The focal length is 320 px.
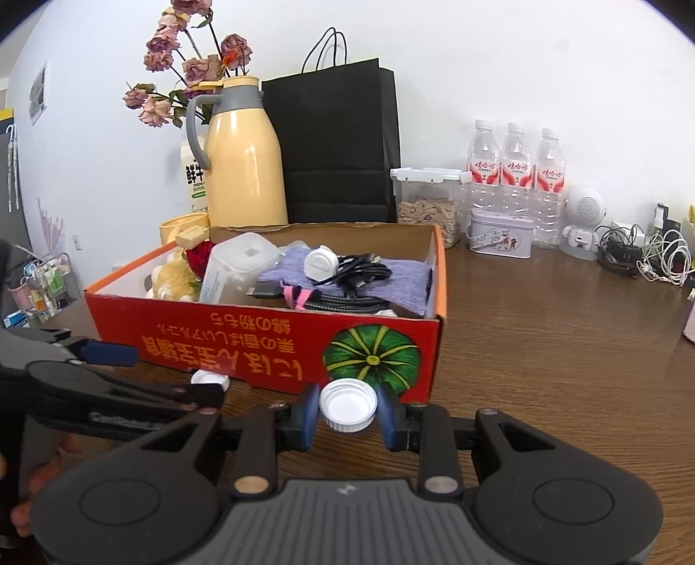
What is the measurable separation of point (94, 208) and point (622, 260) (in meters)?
1.73

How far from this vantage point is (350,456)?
17.5 cm

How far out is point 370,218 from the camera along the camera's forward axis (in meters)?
0.54

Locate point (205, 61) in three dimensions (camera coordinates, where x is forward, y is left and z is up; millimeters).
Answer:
(409, 258, 458)

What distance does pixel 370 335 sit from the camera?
179 mm

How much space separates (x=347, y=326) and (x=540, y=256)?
44.9cm

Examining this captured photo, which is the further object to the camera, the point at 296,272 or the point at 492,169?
the point at 492,169

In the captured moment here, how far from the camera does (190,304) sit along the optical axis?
0.20 m

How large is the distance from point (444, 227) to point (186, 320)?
407mm

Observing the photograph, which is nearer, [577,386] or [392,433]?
[392,433]

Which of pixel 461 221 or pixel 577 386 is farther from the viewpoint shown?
pixel 461 221

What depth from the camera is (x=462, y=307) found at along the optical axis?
32.8 cm

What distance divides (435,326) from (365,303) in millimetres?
79

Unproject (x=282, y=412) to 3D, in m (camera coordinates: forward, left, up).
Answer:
(0.096, 0.020, -0.031)

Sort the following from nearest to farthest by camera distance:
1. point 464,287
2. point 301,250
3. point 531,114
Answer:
point 301,250, point 464,287, point 531,114

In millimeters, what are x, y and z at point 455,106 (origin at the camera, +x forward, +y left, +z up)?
(490, -201, 388)

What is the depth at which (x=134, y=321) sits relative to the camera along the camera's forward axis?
22.9 centimetres

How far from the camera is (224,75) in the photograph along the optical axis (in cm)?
46.0

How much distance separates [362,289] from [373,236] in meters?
0.16

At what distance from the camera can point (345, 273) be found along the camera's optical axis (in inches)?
9.57

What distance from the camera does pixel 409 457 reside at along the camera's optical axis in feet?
0.56

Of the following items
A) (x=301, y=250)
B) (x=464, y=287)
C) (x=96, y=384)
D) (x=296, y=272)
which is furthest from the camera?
(x=464, y=287)

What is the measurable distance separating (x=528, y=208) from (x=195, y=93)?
2.113 feet
